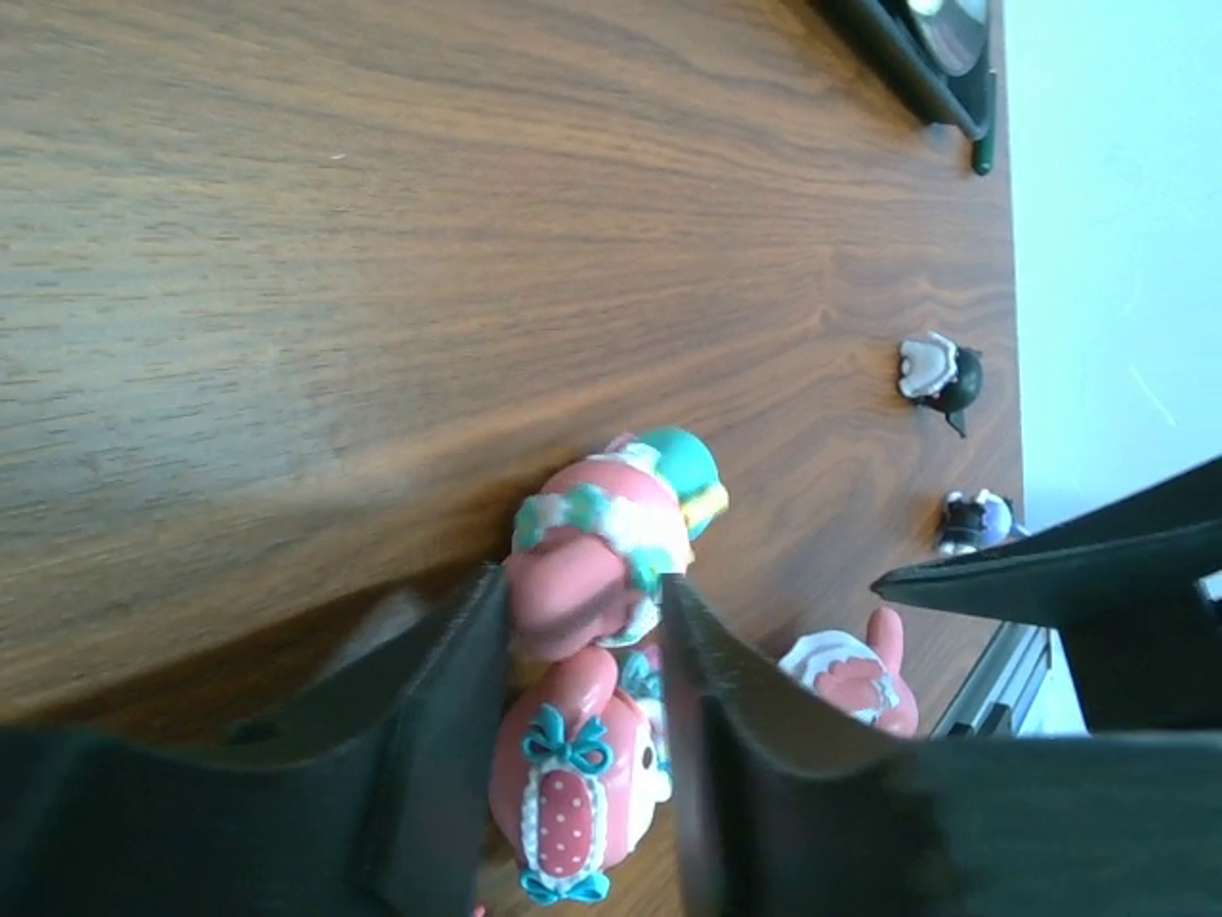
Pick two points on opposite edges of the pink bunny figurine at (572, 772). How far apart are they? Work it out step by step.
Real span: about 4.2 cm
Edge pixels: (536, 684), (612, 866)
Span in pixels = sqrt((612 - 536)^2 + (866 - 684)^2) = 197 px
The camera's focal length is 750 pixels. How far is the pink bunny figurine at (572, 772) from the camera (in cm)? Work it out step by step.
Depth = focal length * real span / span in pixels = 750 * 4.2 / 197 = 16.0 cm
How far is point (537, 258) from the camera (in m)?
0.189
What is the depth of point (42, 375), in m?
0.109
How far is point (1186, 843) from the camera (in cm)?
3.1
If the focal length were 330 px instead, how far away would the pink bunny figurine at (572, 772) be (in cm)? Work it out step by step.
Depth = focal length * real span / span in pixels = 330 * 4.2 / 197 = 7.0 cm
